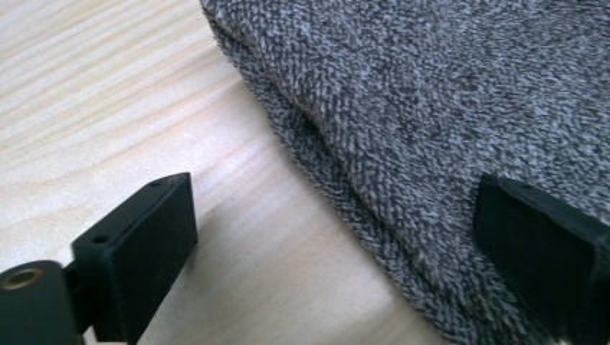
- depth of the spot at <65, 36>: 133 millimeters
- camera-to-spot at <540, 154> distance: 92 millimeters
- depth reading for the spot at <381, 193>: 81 millimeters
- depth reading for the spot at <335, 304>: 93 millimeters
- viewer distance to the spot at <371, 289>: 95 millimeters
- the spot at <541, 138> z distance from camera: 94 millimeters
